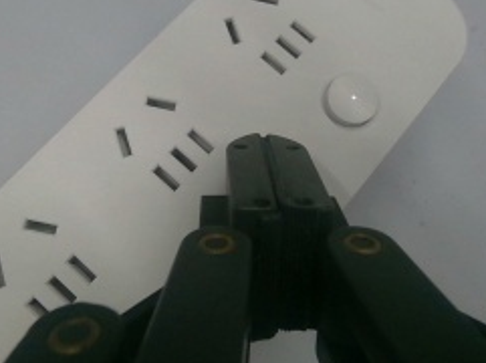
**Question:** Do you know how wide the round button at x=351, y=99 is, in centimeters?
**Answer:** The round button at x=351, y=99: about 1.4 centimeters.

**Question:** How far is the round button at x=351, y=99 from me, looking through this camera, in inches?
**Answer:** Maybe 4.6 inches.

